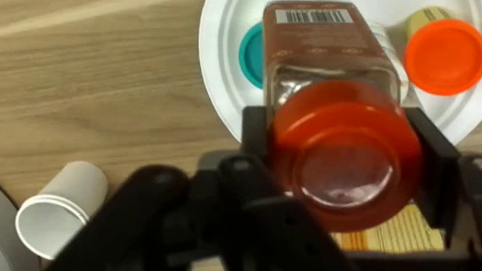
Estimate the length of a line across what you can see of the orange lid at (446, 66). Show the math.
Physical size ≈ 5.1 cm
Edges: (446, 19), (446, 95)
Size in pixels = 95 − 19 = 76 px
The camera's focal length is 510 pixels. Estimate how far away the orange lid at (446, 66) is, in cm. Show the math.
Depth = focal length × physical size ÷ size in pixels = 510 × 5.1 ÷ 76 = 34.2 cm
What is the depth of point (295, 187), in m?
0.142
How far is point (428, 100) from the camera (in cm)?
39.0
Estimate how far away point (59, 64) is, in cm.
42.2
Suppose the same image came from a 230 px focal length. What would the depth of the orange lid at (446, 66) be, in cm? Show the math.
Depth = focal length × physical size ÷ size in pixels = 230 × 5.1 ÷ 76 = 15.4 cm
